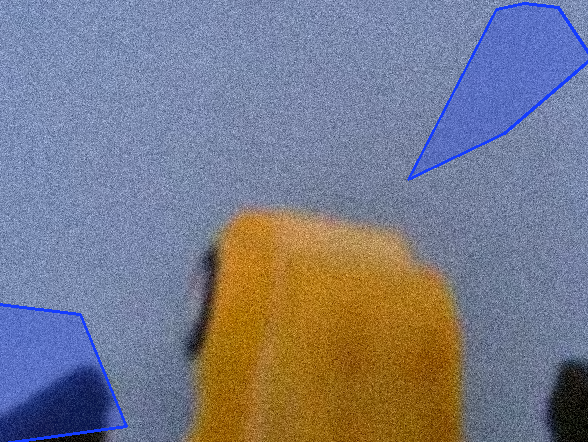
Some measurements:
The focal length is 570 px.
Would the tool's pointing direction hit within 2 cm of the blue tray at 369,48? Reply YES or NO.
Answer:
NO
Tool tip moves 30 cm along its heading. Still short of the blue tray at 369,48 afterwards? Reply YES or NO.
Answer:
NO
